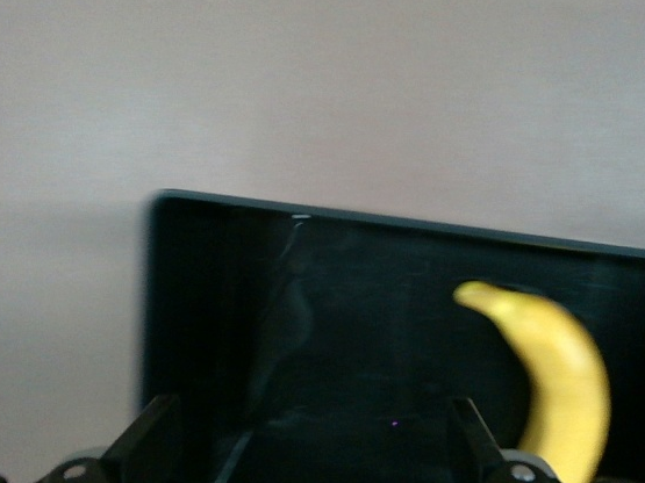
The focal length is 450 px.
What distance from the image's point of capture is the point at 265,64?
11.83 inches

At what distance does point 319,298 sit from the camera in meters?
0.31

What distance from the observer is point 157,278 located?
0.23 meters

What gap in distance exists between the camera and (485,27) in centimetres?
27.6

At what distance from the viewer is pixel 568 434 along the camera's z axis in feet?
0.82

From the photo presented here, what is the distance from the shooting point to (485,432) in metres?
0.12

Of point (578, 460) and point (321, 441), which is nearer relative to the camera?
point (578, 460)

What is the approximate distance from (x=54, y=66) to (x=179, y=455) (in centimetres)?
29.6

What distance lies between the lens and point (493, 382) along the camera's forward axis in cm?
29.8

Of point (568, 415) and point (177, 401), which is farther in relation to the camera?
point (568, 415)

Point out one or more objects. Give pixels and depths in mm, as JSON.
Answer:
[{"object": "box floor", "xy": [350, 352], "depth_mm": 312}, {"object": "banana", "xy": [559, 374], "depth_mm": 255}]

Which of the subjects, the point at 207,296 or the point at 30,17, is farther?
the point at 30,17

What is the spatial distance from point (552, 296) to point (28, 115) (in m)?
0.38

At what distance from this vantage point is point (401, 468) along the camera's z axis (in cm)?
31.5

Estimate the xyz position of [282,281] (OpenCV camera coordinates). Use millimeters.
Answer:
(-27, 28, 314)

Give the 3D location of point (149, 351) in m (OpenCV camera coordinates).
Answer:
(-0.090, 0.057, 0.236)

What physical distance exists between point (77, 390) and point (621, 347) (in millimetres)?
393

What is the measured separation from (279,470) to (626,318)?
26.4 centimetres
